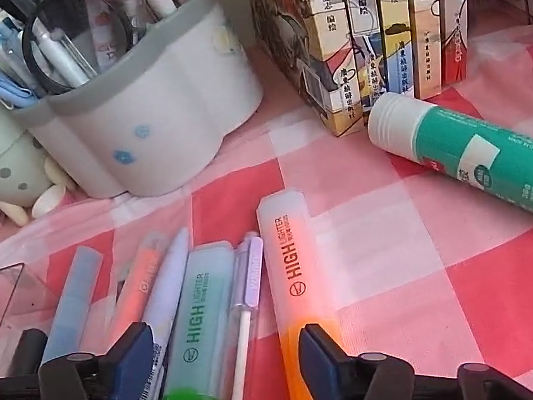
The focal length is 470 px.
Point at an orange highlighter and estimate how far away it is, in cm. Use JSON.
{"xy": [296, 281], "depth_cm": 19.6}
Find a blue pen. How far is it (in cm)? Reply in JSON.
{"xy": [72, 299], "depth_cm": 26.1}
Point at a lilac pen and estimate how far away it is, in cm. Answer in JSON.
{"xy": [244, 307], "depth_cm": 20.4}
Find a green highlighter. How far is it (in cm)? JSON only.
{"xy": [197, 338], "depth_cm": 20.0}
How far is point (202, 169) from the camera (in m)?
0.293
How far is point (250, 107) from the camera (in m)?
0.302
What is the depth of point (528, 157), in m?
0.160
